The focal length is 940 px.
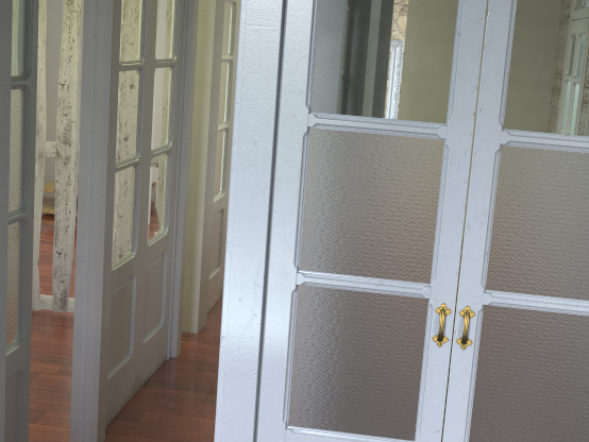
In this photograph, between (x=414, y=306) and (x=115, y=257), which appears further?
(x=115, y=257)

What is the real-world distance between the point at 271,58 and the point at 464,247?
2.31ft

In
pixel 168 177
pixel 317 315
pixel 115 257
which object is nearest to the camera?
pixel 317 315

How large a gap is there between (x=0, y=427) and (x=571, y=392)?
168 centimetres

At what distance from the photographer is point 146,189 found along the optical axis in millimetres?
4521

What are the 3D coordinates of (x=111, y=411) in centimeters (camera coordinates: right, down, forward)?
(-83, 87, 435)

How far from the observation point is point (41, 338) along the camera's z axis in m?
5.41

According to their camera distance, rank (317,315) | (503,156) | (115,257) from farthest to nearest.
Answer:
(115,257) → (317,315) → (503,156)

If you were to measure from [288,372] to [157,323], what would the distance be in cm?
251

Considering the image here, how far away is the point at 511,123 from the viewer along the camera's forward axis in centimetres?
240

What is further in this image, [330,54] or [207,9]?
[207,9]

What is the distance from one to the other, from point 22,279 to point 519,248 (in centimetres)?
167

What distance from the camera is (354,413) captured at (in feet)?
8.59

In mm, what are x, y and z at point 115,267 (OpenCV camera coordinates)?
(-793, 204, 4222)

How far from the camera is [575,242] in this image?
243cm

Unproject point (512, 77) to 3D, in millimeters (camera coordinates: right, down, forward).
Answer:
(559, -369, 2380)

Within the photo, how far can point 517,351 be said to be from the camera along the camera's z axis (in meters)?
2.51

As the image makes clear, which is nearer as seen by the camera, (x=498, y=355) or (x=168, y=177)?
(x=498, y=355)

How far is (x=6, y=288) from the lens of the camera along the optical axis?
283cm

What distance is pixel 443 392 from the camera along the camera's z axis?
8.36 feet

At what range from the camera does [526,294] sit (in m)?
2.48

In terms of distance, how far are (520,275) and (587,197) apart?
0.89ft

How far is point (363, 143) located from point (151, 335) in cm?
270
